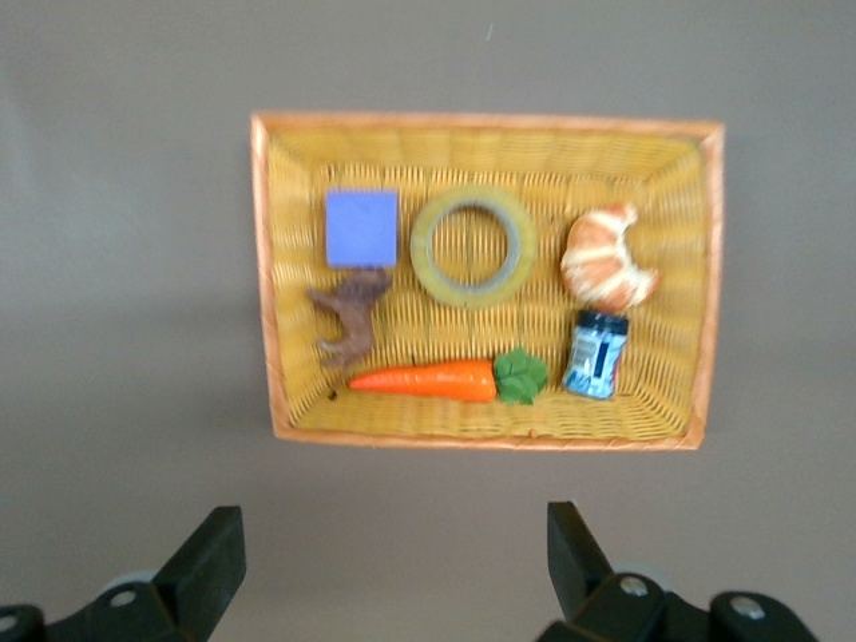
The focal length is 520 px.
**Question:** Suppose the length of the yellow wicker tray at pixel <566, 166> minus the length of the tape came out below zero. Must something have gone wrong?
**Answer:** Yes

**Question:** If a list named the tape as the bulky one and the yellow wicker tray at pixel <566, 166> as the compact one, would the list contain an error?
**Answer:** Yes

